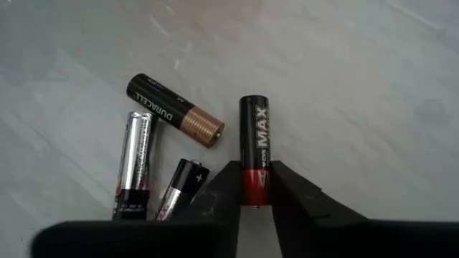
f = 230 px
object length the battery near (190, 119) = 4.9cm.
the battery near (190, 119) width (real) = 1.3cm.
